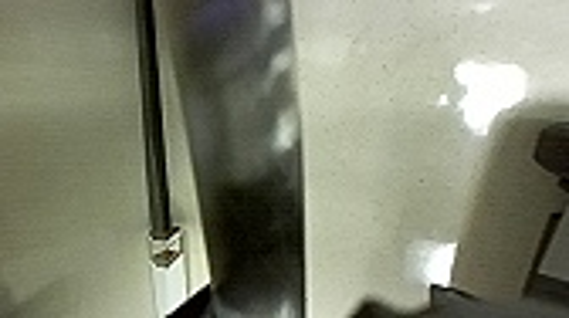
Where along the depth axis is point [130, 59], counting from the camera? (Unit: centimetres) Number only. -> 72.8
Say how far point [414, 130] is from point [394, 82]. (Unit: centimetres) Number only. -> 10.8
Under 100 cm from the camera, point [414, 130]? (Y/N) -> Y
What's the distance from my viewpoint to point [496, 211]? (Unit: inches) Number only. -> 23.8
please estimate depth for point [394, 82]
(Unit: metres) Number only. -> 0.637
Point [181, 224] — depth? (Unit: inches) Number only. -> 35.0
